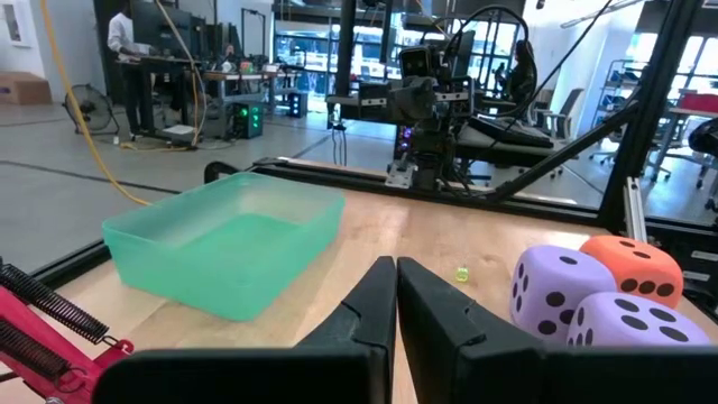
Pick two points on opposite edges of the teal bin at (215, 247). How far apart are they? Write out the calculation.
True span ≈ 26.4 cm
Opposite edges: (132, 286), (342, 211)
Apparent span = √((342 - 132)² + (286 - 211)²) = 223 px
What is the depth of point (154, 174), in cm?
315.0
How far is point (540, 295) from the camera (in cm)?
35.0
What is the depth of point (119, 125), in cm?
439.4
